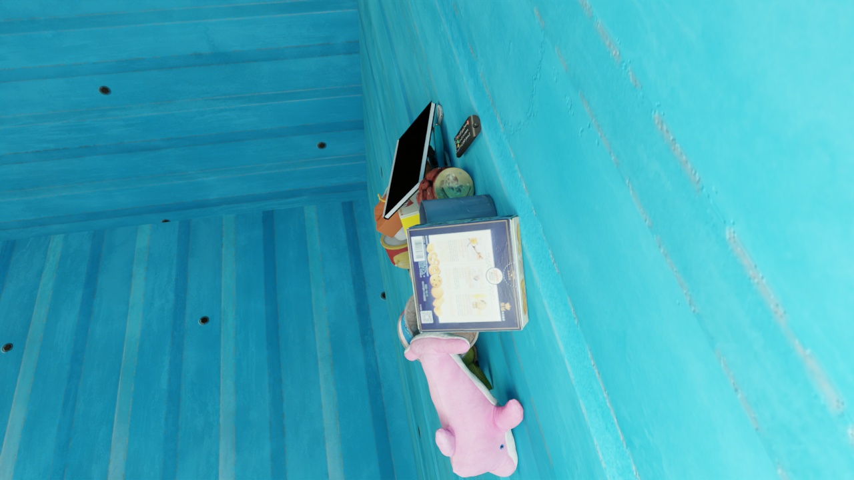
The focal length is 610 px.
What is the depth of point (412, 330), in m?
1.001
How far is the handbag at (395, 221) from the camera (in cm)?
140.2
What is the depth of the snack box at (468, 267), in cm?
80.0
